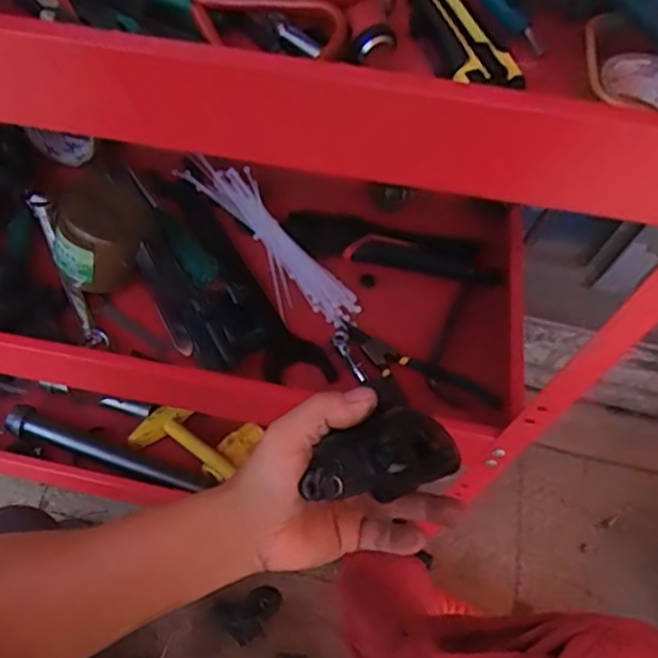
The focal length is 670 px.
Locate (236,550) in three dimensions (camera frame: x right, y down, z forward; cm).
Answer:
(-5.4, 13.0, 36.8)

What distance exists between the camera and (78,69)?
1.148ft

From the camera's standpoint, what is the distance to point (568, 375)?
52.2 cm

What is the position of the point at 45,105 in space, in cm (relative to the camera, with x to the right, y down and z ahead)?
(-15.7, -11.9, 36.5)

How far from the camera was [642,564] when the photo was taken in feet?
3.32

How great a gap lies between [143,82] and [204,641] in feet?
2.30

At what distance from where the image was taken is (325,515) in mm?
397

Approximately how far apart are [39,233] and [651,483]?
0.96 m

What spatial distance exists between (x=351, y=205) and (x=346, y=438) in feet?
1.54

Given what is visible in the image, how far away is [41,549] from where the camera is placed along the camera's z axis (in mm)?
350

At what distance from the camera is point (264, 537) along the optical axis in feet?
1.21

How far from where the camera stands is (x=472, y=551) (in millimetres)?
950

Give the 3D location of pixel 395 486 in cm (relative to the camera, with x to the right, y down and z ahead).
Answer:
(3.6, 9.4, 39.0)

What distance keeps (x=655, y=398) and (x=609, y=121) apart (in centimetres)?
83.8

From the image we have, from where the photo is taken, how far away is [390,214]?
32.67 inches

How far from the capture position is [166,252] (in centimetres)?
68.9
